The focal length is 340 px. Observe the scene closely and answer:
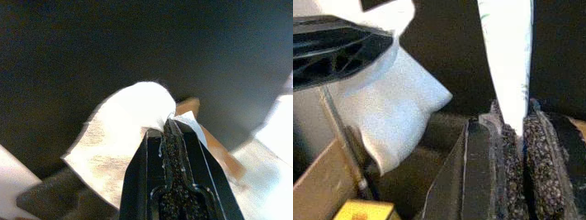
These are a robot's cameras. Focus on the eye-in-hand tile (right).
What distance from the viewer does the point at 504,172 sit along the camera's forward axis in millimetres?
71

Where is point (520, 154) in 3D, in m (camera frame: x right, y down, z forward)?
(0.020, 0.011, 0.081)

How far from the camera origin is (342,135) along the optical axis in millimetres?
600

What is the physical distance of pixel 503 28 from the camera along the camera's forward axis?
0.088 m

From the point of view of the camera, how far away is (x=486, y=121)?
8.5cm

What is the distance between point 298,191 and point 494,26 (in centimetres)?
54.6

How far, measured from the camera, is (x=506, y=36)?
8.8cm

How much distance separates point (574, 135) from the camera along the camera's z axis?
7.5 centimetres

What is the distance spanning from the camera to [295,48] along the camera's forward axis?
0.148m

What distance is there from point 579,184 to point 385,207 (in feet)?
1.784

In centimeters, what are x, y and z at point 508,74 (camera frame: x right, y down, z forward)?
(1.8, -0.9, 8.8)

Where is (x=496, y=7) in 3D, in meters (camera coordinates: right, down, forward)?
(0.015, -0.027, 0.088)

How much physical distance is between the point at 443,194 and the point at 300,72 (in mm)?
110

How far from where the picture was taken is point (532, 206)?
0.236ft

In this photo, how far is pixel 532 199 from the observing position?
74 mm

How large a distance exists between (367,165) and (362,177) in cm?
2.4
